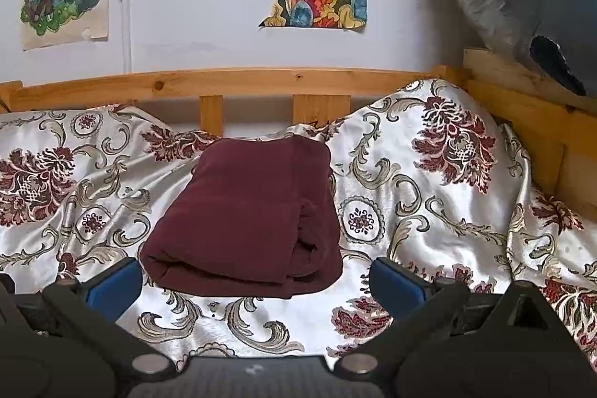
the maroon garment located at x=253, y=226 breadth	21.3 centimetres
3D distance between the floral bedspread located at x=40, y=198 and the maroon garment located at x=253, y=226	35.3 centimetres
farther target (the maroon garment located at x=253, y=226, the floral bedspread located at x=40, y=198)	The floral bedspread
